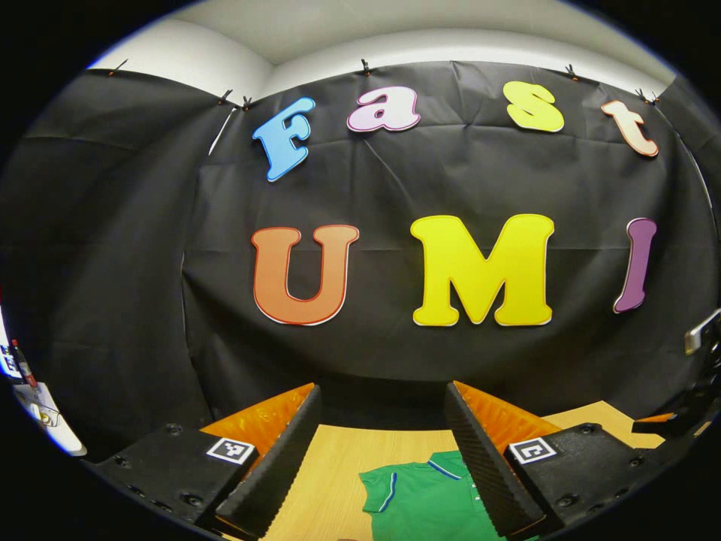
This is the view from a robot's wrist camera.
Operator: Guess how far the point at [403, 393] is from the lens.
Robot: 52 centimeters or so.
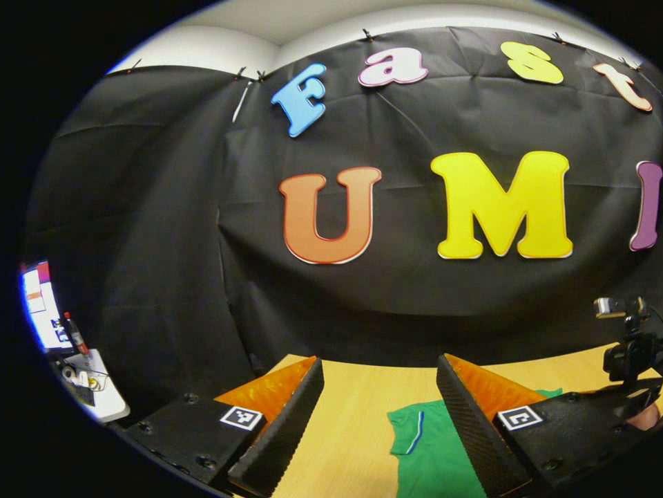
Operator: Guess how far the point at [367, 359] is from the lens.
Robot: 59 centimeters or so.
